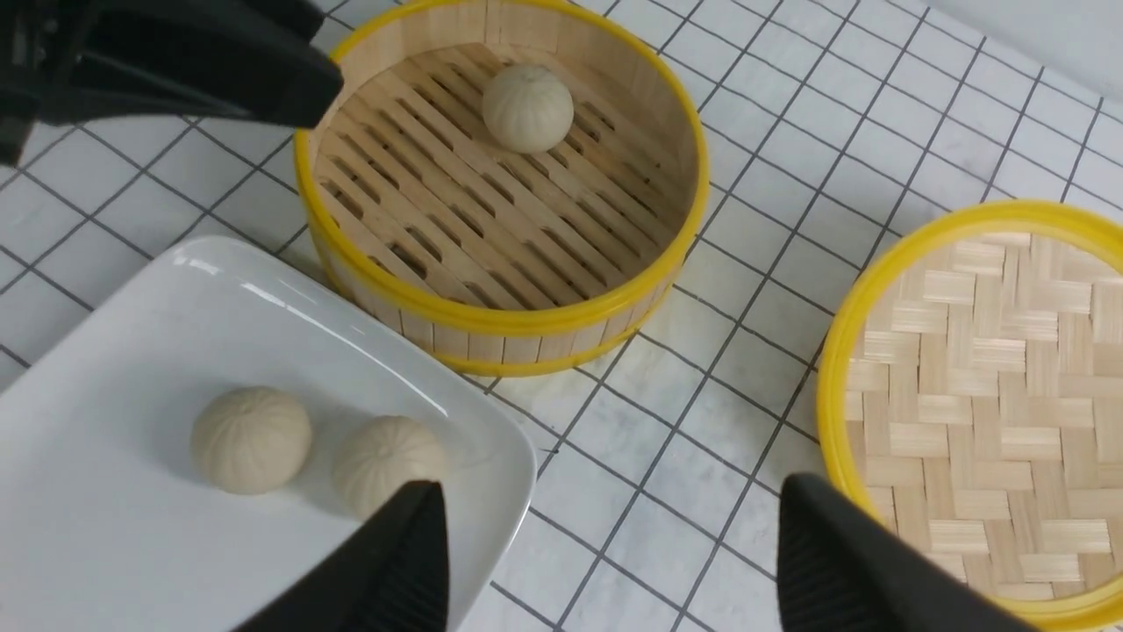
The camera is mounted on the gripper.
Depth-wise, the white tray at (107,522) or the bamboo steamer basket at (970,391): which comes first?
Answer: The nearer one is the white tray.
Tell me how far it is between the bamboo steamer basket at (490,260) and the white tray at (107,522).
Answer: Approximately 0.224 m.
